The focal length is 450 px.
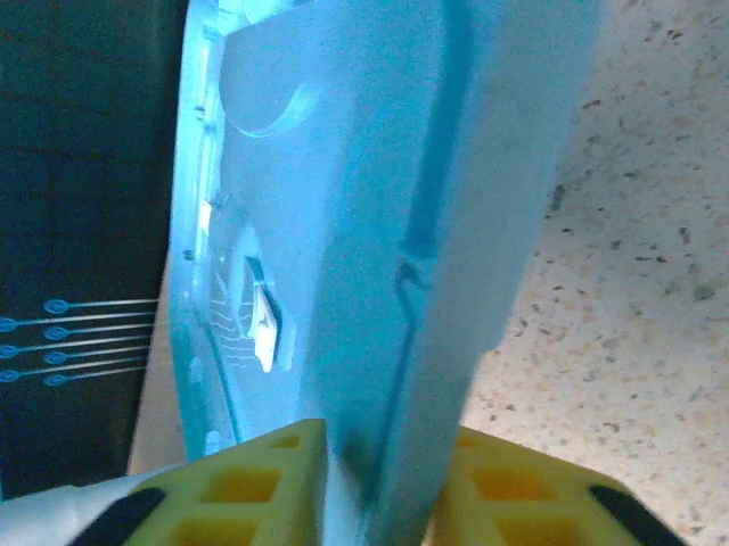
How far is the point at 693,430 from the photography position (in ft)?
0.35

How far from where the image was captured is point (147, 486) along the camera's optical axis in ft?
0.21

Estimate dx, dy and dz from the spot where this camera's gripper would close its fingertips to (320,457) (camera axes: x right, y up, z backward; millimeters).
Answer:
(-10, 0, 8)

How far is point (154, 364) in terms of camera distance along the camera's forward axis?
481mm

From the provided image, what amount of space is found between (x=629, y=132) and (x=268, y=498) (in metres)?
0.12

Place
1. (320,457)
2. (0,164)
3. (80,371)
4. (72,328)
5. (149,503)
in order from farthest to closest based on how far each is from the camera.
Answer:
(80,371) > (72,328) > (0,164) > (320,457) > (149,503)

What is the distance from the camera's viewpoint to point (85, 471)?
607 millimetres

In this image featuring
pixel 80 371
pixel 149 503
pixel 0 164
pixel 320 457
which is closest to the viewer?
pixel 149 503

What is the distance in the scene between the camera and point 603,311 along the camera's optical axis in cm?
12.2

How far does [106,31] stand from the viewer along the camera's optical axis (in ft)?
0.94

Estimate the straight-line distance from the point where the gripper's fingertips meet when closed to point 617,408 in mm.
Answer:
73

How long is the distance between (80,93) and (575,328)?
0.34 meters

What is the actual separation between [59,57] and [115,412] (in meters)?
0.42

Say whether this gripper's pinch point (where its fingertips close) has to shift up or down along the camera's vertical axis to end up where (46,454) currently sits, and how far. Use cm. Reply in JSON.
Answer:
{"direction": "down", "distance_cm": 18.2}

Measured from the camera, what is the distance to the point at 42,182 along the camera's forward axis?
329 mm

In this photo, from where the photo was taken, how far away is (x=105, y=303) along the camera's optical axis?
0.43m

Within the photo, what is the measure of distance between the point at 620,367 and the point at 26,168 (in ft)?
1.26

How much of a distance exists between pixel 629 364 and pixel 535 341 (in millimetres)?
27

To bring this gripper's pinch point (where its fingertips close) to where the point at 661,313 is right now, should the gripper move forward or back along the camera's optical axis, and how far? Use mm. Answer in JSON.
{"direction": "forward", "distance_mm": 18}

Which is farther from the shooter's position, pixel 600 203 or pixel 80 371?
pixel 80 371

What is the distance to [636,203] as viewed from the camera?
114 millimetres

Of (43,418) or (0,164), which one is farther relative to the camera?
(43,418)

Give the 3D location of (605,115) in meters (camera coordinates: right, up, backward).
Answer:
(0.064, 0.043, -0.118)

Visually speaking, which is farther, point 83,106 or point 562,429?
point 83,106

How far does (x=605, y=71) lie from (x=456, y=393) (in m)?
0.10

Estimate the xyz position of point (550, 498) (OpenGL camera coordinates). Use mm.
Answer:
(26, -31, -63)

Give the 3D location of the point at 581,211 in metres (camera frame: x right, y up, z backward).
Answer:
(0.060, 0.019, -0.124)
